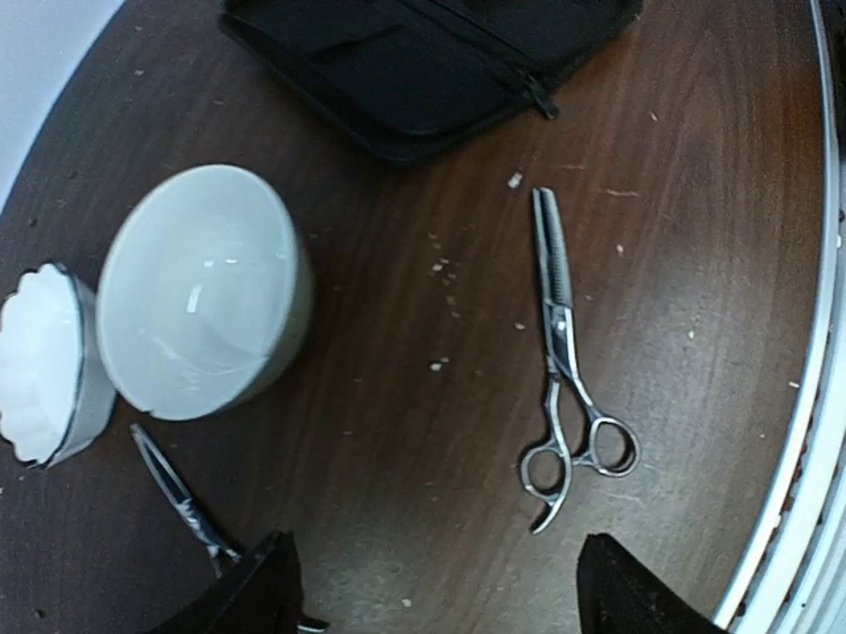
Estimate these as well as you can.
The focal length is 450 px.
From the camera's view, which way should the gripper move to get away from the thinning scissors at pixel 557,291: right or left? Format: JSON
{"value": "left"}
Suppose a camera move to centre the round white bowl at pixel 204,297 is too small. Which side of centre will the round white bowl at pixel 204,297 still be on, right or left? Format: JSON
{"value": "left"}
